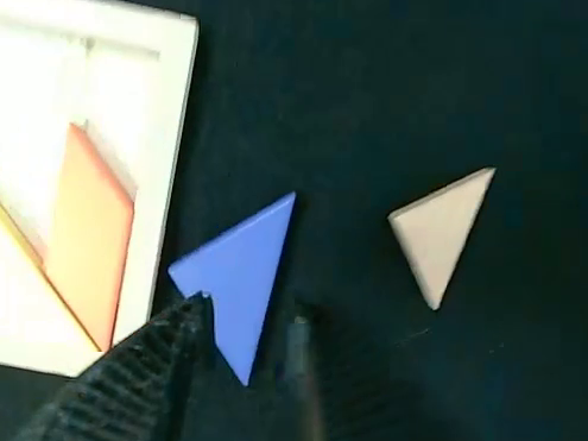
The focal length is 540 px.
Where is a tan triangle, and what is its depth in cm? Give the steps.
Position in the image: (441, 234)
Opposite edges: (395, 210), (465, 239)
Apparent size = sqrt((465 - 395)**2 + (239 - 210)**2) = 76 px
True size ~ 2.4 cm
Depth = focal length * true size / apparent size = 540 * 2.4 / 76 = 17.1 cm
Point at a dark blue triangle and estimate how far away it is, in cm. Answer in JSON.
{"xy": [239, 277], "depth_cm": 17.6}
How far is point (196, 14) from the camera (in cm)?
17.3
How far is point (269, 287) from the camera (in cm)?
17.7
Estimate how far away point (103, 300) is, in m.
0.18
